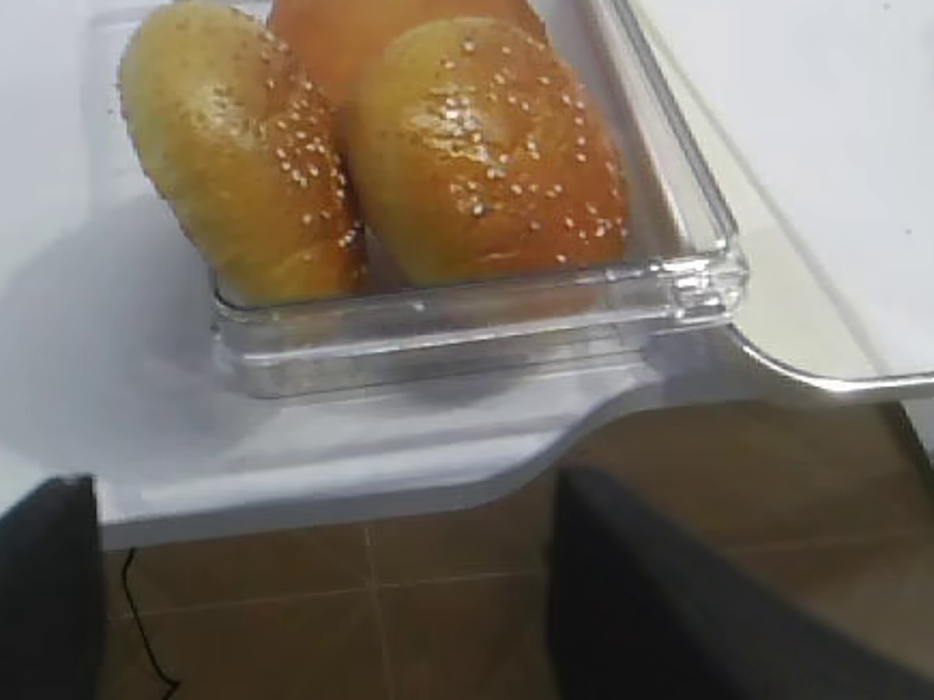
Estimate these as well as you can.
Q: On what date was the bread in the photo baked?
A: The baking date of the bread cannot be determined from the photo.
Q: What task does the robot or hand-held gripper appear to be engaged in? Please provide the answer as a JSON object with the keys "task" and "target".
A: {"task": "approaching a container, possibly to pick up or place food", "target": "bread buns in a clear container"}
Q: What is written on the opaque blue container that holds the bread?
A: The container is clear, not opaque blue.
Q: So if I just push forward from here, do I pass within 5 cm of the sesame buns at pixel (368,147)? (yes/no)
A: Yes.
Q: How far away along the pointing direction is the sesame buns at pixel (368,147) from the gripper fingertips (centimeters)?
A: Approximately 15 cm.
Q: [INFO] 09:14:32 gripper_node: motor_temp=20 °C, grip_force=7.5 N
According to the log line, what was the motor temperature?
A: 20 °C
